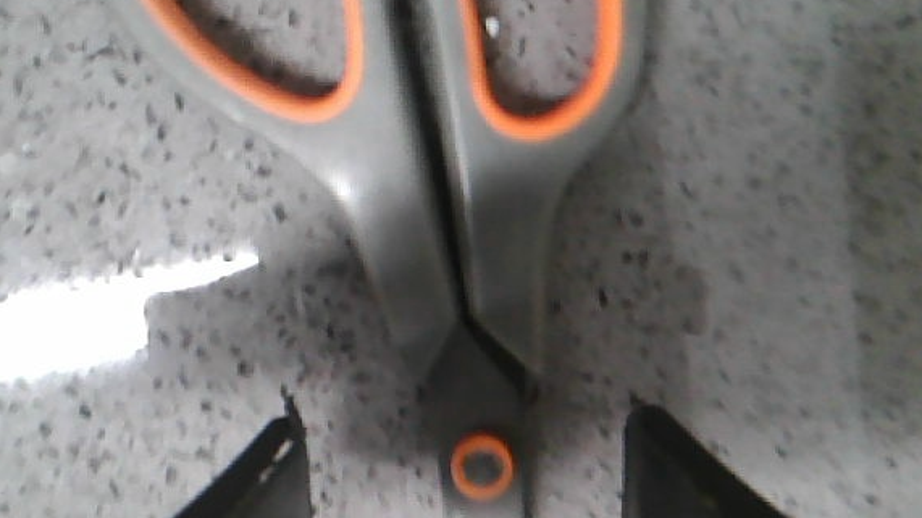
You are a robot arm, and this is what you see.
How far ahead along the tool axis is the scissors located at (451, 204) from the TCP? 1.9 centimeters
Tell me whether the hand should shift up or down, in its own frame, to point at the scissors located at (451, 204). up
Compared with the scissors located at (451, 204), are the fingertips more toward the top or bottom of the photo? bottom
